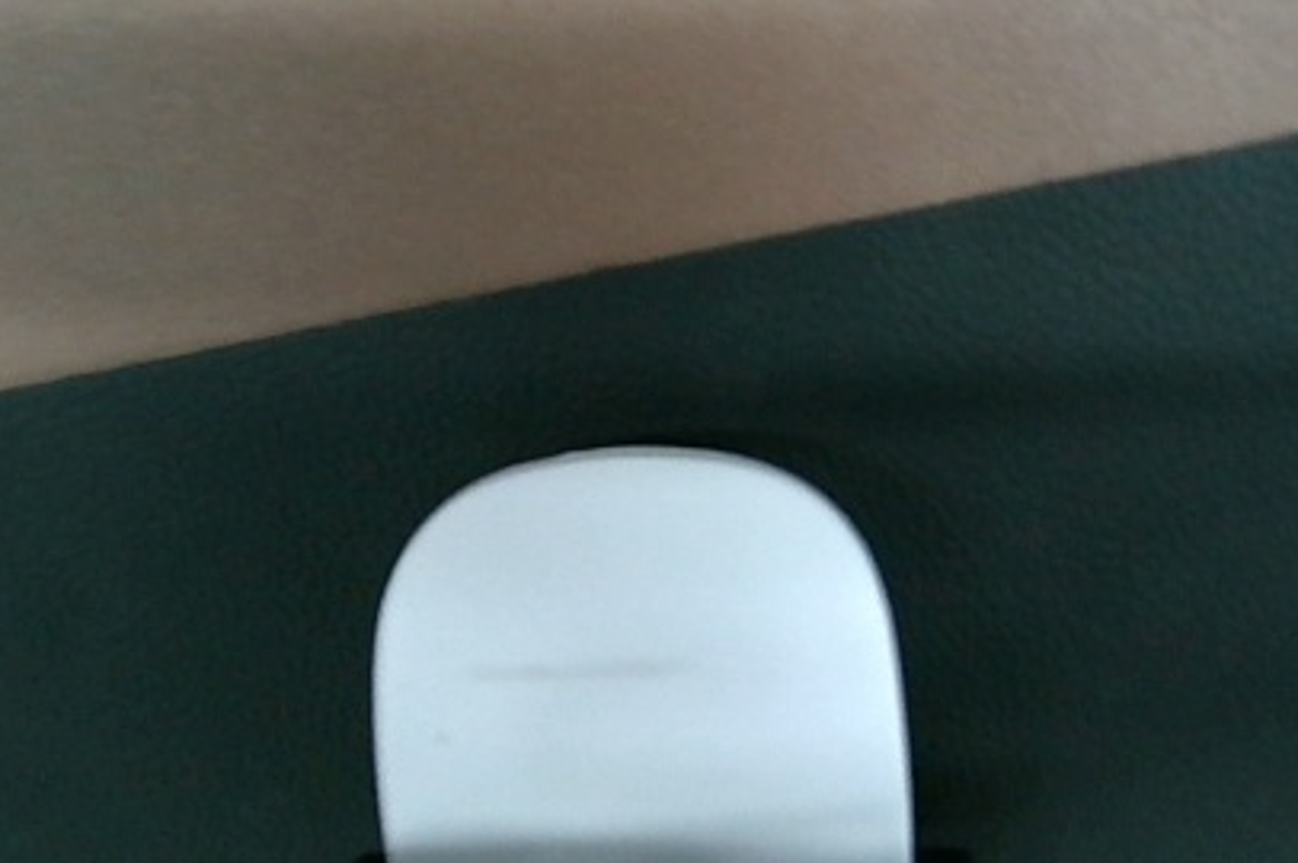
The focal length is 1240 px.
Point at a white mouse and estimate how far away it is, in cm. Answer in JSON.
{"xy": [641, 771], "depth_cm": 13.6}
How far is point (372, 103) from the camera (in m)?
0.129
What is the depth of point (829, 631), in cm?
13.3
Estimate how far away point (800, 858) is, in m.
0.138
